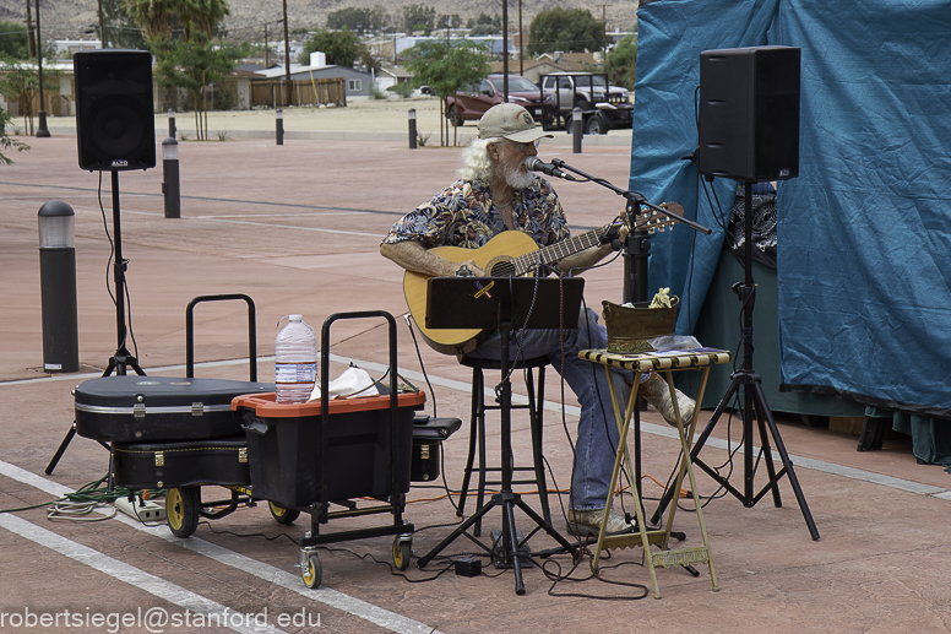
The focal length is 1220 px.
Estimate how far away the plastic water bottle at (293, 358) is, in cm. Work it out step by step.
Opposite edges: (296, 314), (296, 403)
Physical span parallel to the image plane ≈ 34.1 cm
Apparent span = 403 - 314 = 89 px
Distance = focal length * physical span / apparent span = 1220 * 34.1 / 89 = 467.4 cm
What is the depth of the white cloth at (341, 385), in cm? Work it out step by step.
Opposite edges: (308, 399), (379, 392)
Physical span parallel to the image plane ≈ 27.9 cm
Apparent span = sqrt((379 - 308)^2 + (399 - 392)^2) = 71 px
Distance = focal length * physical span / apparent span = 1220 * 27.9 / 71 = 479.4 cm
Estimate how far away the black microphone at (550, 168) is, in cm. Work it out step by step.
Opposite edges: (524, 164), (574, 178)
Physical span parallel to the image plane ≈ 20.8 cm
Apparent span = sqrt((574 - 524)^2 + (178 - 164)^2) = 52 px
Distance = focal length * physical span / apparent span = 1220 * 20.8 / 52 = 488.0 cm
